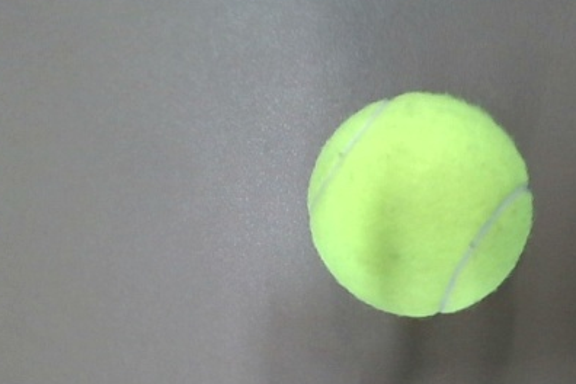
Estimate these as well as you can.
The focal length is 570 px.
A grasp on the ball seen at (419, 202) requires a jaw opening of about 63 mm.
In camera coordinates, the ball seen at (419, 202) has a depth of 151 mm.
